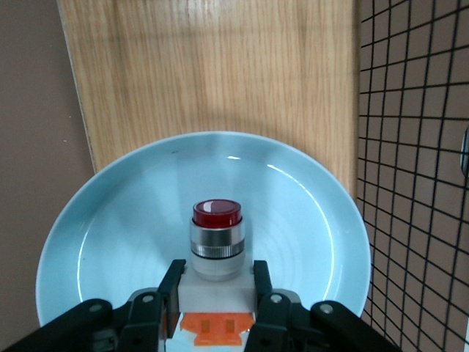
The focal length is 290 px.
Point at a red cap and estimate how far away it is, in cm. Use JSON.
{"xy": [212, 213], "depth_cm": 12.9}
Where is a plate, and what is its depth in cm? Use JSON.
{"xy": [116, 237], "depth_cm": 15.7}
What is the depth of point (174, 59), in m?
0.143
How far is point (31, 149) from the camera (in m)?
0.285
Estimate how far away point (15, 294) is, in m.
0.318
